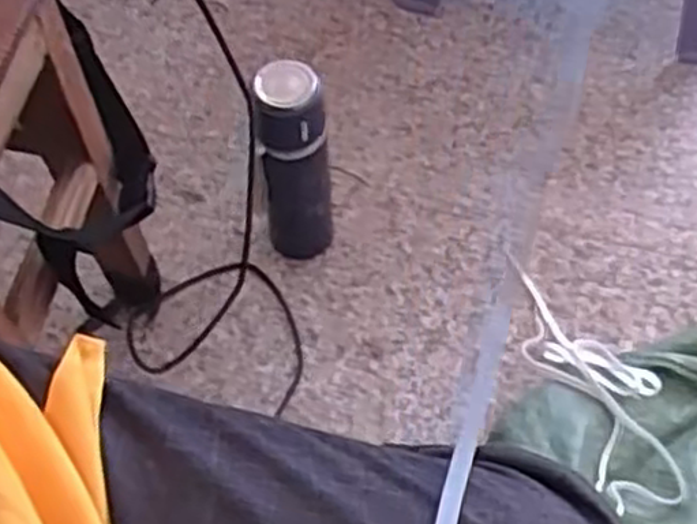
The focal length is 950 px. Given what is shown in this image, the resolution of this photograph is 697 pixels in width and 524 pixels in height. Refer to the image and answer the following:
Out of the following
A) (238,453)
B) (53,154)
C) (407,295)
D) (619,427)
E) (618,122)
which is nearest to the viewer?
(238,453)

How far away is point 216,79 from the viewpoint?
106.2 cm

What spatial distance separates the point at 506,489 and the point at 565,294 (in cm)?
54.3

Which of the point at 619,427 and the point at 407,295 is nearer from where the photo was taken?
the point at 619,427

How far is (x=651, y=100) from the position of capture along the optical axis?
1043mm

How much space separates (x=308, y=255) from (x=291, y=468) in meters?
0.550

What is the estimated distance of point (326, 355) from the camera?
916mm

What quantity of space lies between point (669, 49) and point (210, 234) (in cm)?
55.7

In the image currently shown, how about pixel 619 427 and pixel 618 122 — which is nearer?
pixel 619 427

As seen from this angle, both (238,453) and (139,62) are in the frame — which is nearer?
(238,453)

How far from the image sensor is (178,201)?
0.996 metres

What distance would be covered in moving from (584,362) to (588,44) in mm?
399

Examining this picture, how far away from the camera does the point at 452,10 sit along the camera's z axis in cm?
110.3

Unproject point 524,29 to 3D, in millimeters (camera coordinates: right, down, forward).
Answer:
(203, -268, 1093)

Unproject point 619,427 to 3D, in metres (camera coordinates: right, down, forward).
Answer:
(0.239, 0.146, 0.834)

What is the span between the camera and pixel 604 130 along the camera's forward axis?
1028 millimetres

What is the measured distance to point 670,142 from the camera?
3.344 ft

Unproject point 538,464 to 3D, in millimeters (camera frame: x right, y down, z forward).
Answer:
(88, 94, 442)

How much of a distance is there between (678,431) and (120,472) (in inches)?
23.69

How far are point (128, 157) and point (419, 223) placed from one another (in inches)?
12.93

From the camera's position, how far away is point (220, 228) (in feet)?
3.219

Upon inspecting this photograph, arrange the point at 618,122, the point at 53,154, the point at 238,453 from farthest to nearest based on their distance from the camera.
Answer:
the point at 618,122 > the point at 53,154 > the point at 238,453

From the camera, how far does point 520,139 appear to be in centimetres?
102.3
